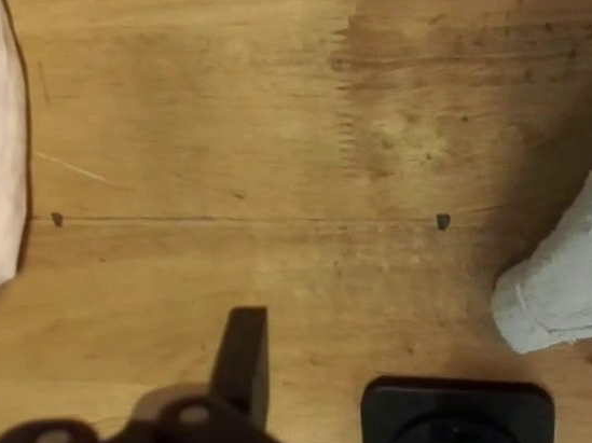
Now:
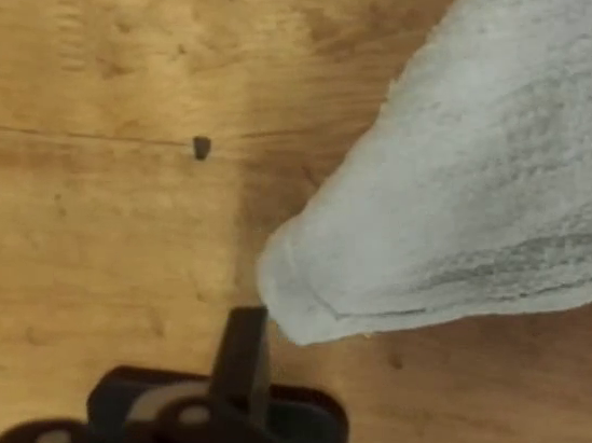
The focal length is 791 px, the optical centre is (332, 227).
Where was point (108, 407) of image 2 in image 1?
[374, 406]
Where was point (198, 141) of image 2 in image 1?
[441, 217]
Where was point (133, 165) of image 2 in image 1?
[392, 237]
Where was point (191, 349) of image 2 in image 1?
[434, 361]
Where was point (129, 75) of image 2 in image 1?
[390, 177]
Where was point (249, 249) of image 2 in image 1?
[477, 288]
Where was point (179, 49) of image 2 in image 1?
[427, 156]
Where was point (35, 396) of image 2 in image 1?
[315, 402]
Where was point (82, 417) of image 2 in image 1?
[352, 414]
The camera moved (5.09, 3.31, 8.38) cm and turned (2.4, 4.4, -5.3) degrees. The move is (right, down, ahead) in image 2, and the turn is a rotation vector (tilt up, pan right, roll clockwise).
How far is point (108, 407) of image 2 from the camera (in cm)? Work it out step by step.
Same point in image 1: (374, 406)
Lens distortion: small
Without the rotation = (374, 406) rotated by (-2.4, -4.4, 5.3) degrees = (295, 441)
Disparity in x = 295 - 108 = 187 px
Pixels from centre = 295 - 332 = -37 px
Depth = (focal length * move right - pixels from centre * move ahead) / disparity = (791 * 5.09 - (-37) * 8.38) / 187 = (4026.19 - (-310.06)) / 187 = 4336.25 / 187 = 23.2 cm
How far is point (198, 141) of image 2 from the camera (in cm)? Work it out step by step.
Same point in image 1: (441, 217)
Lens distortion: small
Without the rotation = (441, 217) rotated by (-2.4, -4.4, 5.3) degrees = (379, 257)
Disparity in x = 379 - 198 = 181 px
Pixels from centre = 379 - 332 = 47 px
Depth = (focal length * move right - pixels from centre * move ahead) / disparity = (791 * 5.09 - 47 * 8.38) / 181 = (4026.19 - 393.86) / 181 = 3632.33 / 181 = 20.1 cm
